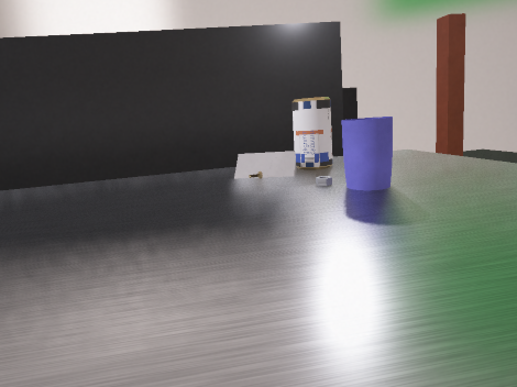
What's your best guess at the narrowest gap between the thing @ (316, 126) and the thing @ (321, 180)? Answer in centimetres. 12 cm
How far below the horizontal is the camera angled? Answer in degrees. 12°
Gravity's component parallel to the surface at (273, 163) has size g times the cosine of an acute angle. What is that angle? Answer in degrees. 49°
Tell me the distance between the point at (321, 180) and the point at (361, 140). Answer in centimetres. 8 cm
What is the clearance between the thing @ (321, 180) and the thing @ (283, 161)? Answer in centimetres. 8 cm
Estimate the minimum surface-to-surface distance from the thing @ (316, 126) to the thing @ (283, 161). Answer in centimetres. 2 cm
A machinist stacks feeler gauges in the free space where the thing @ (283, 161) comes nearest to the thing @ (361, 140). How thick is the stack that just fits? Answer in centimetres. 11 cm
